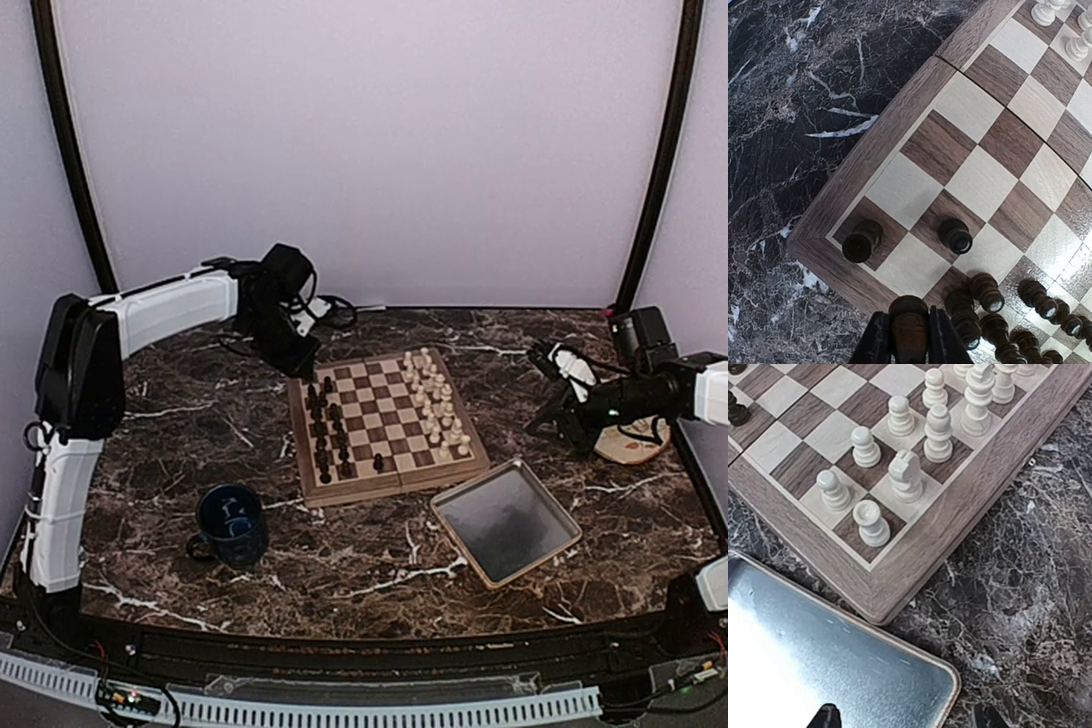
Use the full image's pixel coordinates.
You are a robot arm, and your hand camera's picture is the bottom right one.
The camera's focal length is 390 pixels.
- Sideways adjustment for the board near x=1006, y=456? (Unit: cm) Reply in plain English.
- Seen from the wrist camera, the board near x=1006, y=456 is offset from the fingertips by 6.0cm to the right.
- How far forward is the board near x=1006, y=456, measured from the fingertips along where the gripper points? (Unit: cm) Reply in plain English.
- The forward offset of the board near x=1006, y=456 from the gripper's fingertips along the approach axis is 16.0cm.
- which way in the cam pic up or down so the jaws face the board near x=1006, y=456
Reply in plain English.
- To aim directly at the board near x=1006, y=456, the end effector must shift, in its own camera frame, up.
